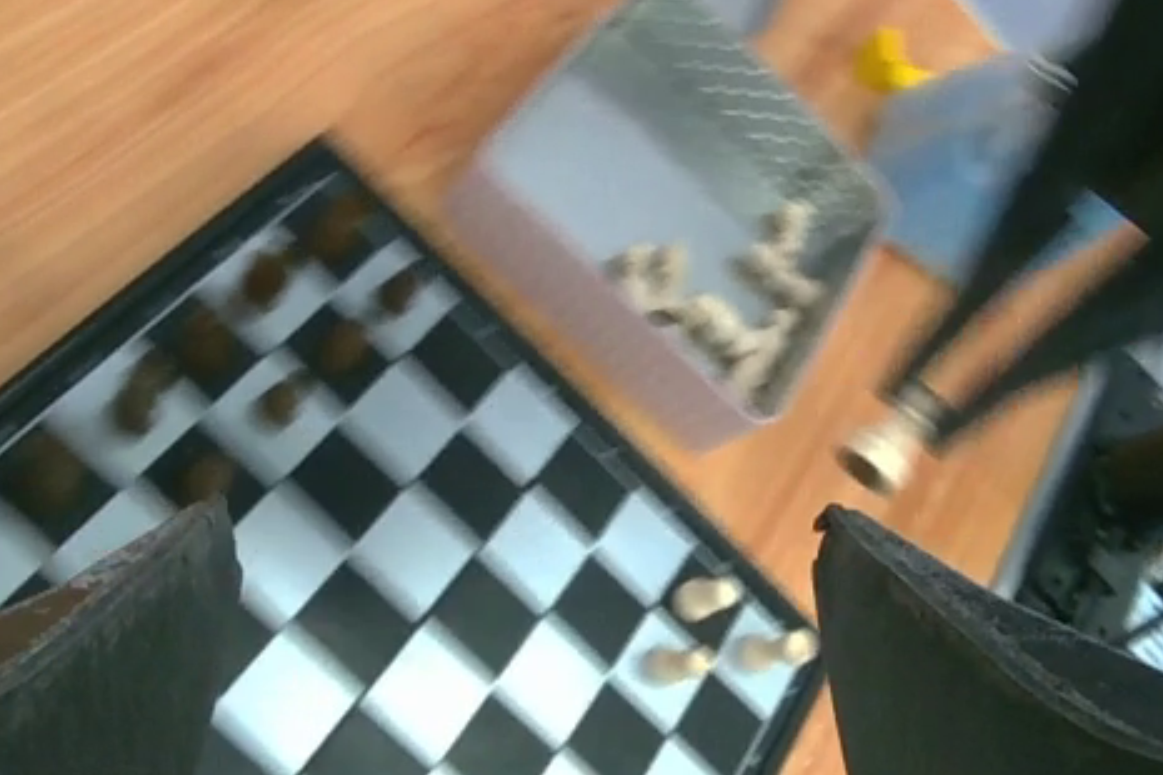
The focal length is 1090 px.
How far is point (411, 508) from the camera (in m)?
0.405
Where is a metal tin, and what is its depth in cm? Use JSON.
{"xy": [661, 141], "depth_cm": 55.2}
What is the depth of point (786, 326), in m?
0.530
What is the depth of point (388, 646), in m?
0.384
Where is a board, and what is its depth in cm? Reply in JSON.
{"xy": [453, 753], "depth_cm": 38.4}
